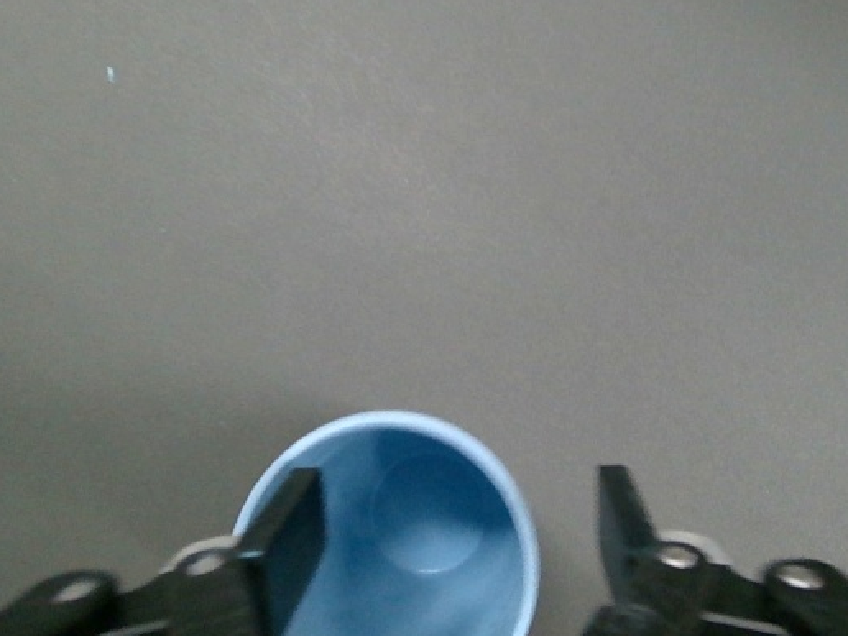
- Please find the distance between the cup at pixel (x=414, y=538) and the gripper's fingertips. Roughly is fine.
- 9 cm
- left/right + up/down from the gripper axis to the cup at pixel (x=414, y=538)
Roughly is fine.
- left: 2 cm / down: 4 cm
